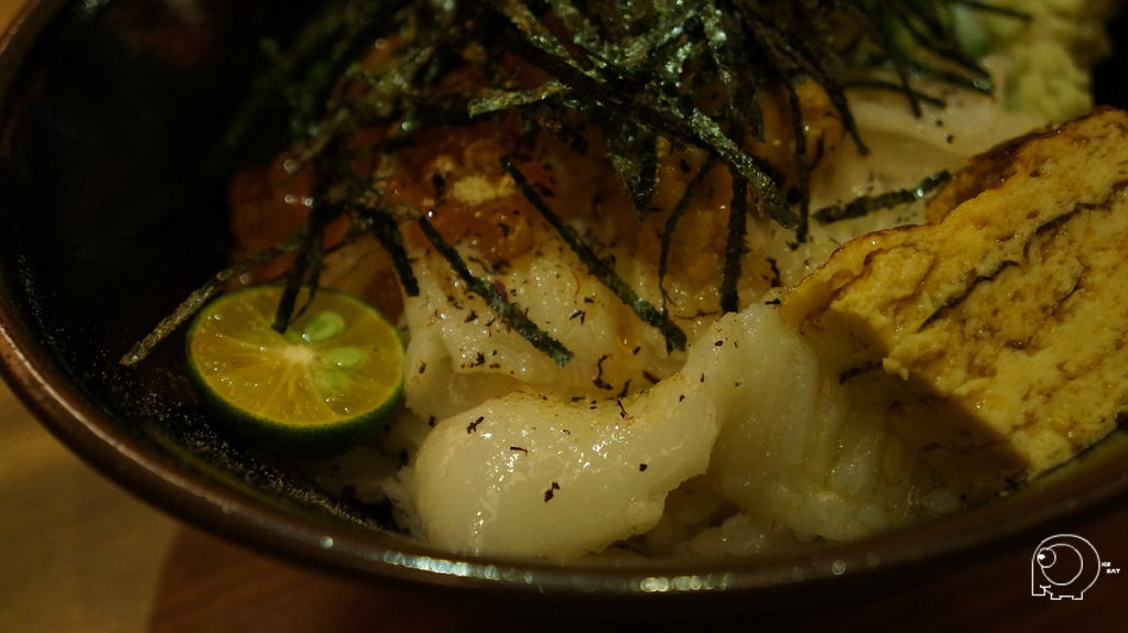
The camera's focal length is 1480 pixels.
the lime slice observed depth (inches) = 8.0
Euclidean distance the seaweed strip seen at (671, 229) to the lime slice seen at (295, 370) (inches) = 2.2
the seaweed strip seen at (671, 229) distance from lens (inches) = 7.9
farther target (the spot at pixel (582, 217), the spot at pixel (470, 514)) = spot at pixel (582, 217)
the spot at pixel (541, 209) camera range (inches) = 8.1
